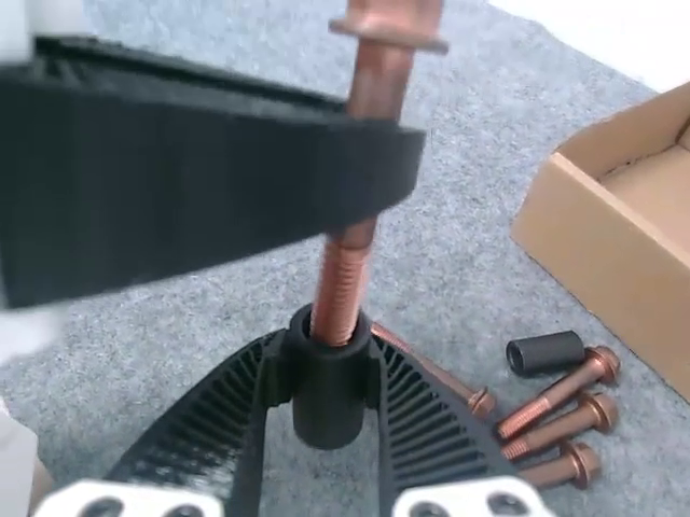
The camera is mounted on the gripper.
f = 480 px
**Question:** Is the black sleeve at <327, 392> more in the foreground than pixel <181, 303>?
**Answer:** yes

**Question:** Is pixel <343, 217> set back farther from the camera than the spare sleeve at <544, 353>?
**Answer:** no

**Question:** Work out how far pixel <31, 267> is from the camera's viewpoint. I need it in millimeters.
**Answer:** 46 millimetres

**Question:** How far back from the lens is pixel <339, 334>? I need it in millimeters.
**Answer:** 114 millimetres

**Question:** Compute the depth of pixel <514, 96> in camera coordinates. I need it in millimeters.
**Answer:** 399 millimetres

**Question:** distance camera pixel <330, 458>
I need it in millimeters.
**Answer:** 222 millimetres

